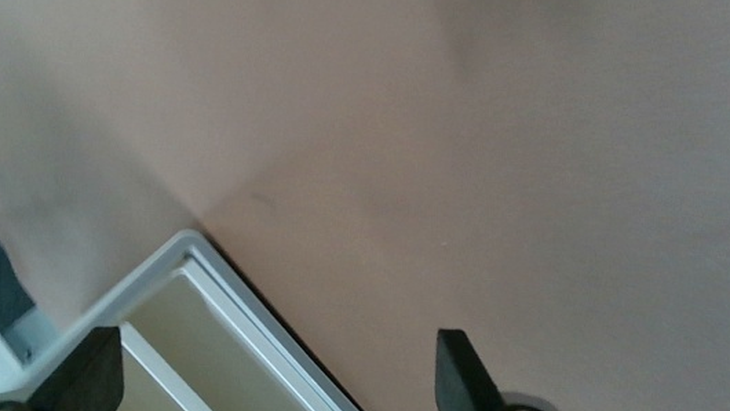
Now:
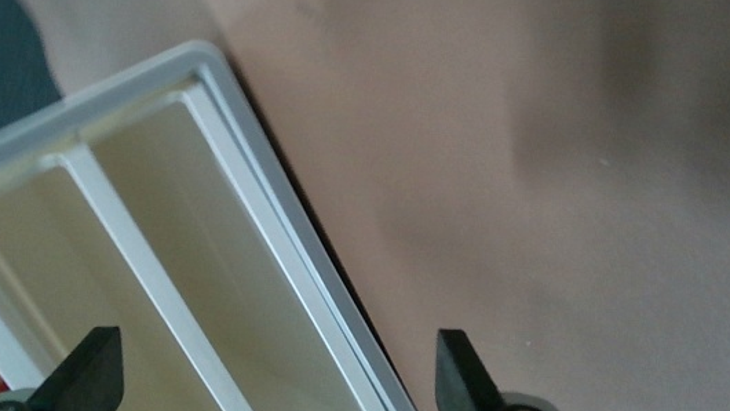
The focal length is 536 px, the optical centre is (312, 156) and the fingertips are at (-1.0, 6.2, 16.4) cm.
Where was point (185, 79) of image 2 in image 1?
[181, 259]
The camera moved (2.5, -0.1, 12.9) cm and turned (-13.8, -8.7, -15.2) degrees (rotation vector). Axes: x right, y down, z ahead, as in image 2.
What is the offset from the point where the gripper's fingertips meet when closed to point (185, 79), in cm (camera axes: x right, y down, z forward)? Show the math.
Match in image 1: (181, 259)
Lens distortion: small
With the camera's turn undone = (181, 259) rotated by (13.8, 8.7, 15.2) degrees = (260, 103)
Disparity in x = 260 - 185 = 75 px
Pixels from centre = 260 - 312 = -52 px
Depth = (focal length * move right - pixels from centre * move ahead) / disparity = (536 * 2.5 - (-52) * 12.9) / 75 = (1340 - (-670.8)) / 75 = 2010.8 / 75 = 26.8 cm
Right of the camera = (x - centre x) * depth / focal length = (185 - 312) * 26.8 / 536 = -6.3 cm
Down from the camera = (y - centre y) * depth / focal length = (79 - 156) * 26.8 / 536 = -3.8 cm
Offset = (right, down, depth) - fingertips = (-6.3, -3.8, 26.8) - (-1.0, 6.2, 16.4) = (-5.3, -10.0, 10.4) cm
Would the fingertips close on that exact spot? no
